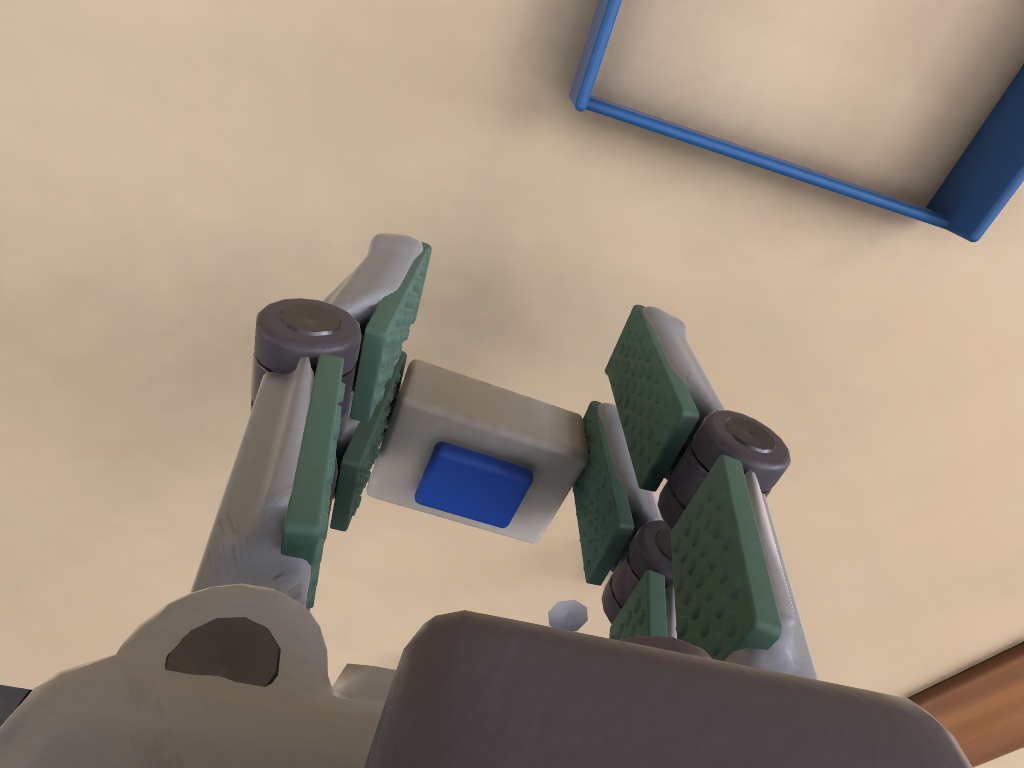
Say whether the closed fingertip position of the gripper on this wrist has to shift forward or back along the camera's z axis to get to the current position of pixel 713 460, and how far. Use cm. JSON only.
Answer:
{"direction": "back", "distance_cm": 3.8}

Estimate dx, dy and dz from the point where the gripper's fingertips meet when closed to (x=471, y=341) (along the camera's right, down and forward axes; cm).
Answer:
(-1.3, -1.8, 7.2)

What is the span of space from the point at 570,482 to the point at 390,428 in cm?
4.8

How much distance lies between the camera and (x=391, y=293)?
0.11 metres

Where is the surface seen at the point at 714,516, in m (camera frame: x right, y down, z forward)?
(0.031, 0.020, 0.088)

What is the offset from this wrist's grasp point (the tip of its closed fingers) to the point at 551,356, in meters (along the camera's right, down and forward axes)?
(0.016, -0.013, 0.074)

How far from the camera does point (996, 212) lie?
15.5 cm

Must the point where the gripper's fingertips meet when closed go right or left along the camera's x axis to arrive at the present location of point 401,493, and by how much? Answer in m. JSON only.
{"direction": "left", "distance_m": 0.027}

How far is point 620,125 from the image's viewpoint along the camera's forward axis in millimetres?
168

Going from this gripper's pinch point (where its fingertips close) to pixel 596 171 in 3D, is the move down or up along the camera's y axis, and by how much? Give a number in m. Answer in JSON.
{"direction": "up", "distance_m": 0.068}

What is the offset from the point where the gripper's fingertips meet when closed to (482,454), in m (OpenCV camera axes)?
(-0.006, 0.014, 0.004)

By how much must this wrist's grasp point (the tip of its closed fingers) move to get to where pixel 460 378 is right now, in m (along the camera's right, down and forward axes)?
(-0.012, -0.004, 0.014)

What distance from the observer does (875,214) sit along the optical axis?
18.1 cm

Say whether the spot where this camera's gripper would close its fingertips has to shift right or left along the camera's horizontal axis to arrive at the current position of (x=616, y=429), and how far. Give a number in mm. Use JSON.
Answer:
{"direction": "right", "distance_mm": 28}

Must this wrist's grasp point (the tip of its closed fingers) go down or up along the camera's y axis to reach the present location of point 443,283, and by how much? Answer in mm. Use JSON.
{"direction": "up", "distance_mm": 37}

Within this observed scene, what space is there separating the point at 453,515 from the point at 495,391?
0.116 ft

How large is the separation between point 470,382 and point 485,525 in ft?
0.13

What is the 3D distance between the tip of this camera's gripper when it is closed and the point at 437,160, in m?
0.08

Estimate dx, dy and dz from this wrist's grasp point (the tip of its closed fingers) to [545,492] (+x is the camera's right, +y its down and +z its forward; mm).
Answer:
(10, 25, 13)

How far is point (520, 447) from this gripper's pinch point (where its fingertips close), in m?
0.01
